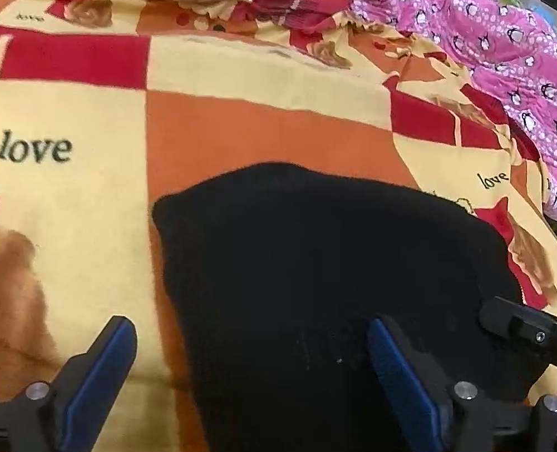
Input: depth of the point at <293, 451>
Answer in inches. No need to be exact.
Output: about 4 inches
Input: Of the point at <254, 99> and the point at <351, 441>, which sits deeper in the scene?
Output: the point at <254, 99>
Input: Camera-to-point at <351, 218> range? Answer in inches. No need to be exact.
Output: about 6 inches
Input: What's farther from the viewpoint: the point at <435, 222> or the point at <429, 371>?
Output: the point at <435, 222>
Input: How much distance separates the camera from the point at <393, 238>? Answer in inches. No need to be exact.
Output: about 6 inches
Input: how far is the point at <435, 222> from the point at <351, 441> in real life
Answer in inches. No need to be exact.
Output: about 5 inches
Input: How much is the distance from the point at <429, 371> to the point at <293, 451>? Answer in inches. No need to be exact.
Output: about 2 inches
